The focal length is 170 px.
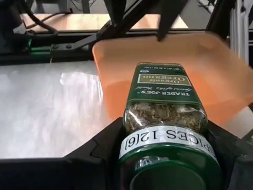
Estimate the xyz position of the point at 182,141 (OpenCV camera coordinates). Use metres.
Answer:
(0.021, 0.018, 0.063)

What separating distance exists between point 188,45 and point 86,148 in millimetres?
242

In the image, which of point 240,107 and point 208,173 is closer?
point 208,173

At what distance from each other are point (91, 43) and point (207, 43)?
18.6 cm

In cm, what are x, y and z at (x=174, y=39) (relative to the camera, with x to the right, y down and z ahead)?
(7.2, -8.3, 24.9)

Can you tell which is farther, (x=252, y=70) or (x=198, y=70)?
(x=198, y=70)

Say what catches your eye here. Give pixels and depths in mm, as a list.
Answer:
- green-lidded oregano jar [165, 108]: 81 mm
- orange tray [185, 58]: 267 mm

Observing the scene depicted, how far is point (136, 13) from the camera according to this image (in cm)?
25.6

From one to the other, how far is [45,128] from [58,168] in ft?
0.657

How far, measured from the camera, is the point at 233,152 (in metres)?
0.059

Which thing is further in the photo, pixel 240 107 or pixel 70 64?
pixel 70 64

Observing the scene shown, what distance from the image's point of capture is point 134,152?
2.54 inches

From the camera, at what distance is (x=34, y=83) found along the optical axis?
0.265 metres

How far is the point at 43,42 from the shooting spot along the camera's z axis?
31.7 cm

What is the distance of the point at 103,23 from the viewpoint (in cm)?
37.6

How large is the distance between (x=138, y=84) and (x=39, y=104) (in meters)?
0.185

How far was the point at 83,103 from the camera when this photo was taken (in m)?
0.242

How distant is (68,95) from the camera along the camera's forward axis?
25.1 cm
